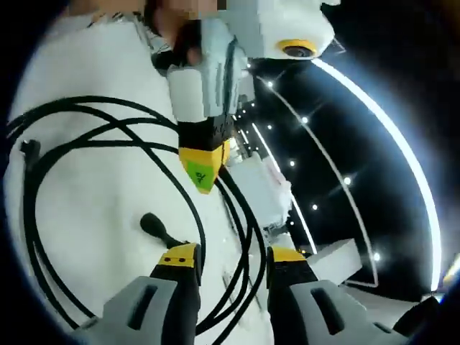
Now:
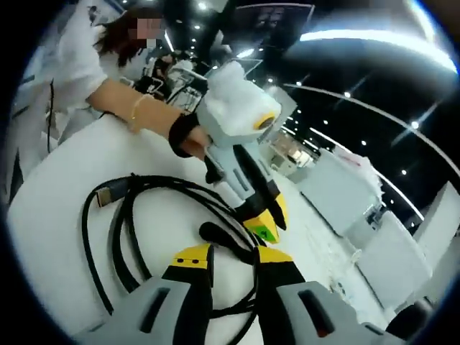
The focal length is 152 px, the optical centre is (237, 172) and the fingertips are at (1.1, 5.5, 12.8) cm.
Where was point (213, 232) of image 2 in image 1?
[153, 224]
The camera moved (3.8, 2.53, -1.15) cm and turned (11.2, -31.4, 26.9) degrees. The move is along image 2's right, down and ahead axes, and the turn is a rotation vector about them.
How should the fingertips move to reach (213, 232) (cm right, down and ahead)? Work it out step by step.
Same point in image 1: (153, 224)
Lens distortion: too large to triangulate
Estimated depth ≈ 14.0 cm
Right of the camera ≈ -2.4 cm
Down from the camera ≈ 5.9 cm
Offset = (right, down, depth) − fingertips = (-2.4, 5.9, 14.0) − (1.1, 5.5, 12.8) = (-3.5, 0.4, 1.2) cm
Between the fingers? maybe
